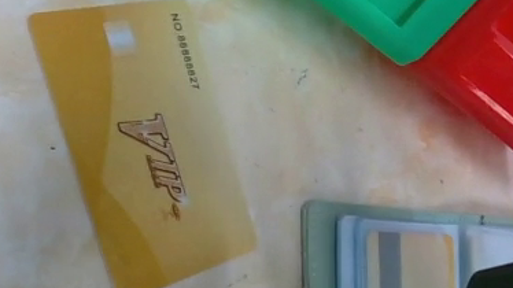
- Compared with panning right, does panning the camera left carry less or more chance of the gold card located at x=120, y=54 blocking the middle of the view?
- more
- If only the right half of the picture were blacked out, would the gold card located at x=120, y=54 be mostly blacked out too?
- no
